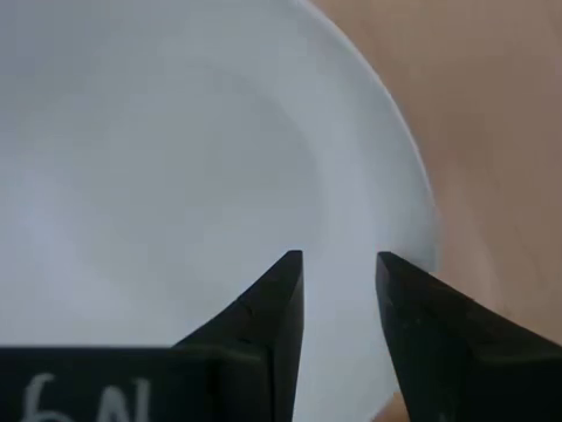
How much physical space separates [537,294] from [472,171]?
2.72 inches

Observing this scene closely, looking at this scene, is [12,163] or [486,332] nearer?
[486,332]

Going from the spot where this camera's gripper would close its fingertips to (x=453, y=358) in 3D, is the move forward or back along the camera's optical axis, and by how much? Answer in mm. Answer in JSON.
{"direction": "back", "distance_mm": 45}

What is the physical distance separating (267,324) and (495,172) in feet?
0.404

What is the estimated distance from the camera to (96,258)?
0.151 m

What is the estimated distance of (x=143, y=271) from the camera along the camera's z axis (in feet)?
0.500

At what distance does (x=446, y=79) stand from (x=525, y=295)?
104 mm

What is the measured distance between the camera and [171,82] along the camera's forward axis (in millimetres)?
128

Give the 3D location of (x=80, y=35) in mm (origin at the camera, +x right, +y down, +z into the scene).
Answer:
(-66, -57, 125)

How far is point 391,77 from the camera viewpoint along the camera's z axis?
5.32 inches

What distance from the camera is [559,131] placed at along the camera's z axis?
0.453ft

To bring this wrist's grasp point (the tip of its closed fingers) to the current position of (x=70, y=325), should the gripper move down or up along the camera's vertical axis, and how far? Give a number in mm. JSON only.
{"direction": "down", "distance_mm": 29}

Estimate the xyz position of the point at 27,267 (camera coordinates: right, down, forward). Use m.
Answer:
(-0.098, 0.022, 0.150)

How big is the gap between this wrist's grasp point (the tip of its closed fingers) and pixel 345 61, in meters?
0.064

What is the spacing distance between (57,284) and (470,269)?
172 millimetres

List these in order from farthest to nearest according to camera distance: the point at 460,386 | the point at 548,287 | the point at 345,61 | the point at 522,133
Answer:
the point at 548,287 → the point at 522,133 → the point at 345,61 → the point at 460,386

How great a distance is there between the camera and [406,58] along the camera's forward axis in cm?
13.2

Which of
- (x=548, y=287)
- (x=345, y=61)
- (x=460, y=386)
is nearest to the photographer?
(x=460, y=386)

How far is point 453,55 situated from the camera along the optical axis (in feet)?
0.429

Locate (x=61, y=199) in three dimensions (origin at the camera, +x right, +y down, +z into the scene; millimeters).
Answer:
(-83, -4, 145)

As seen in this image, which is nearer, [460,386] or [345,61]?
[460,386]

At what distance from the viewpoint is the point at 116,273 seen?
0.501 feet

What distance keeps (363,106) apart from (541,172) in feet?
0.275

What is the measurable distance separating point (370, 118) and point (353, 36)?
34 mm

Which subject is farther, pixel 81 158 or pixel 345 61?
pixel 81 158

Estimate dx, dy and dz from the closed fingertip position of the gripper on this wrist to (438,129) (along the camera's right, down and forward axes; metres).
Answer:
(0.045, -0.049, 0.032)

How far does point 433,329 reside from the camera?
0.230ft
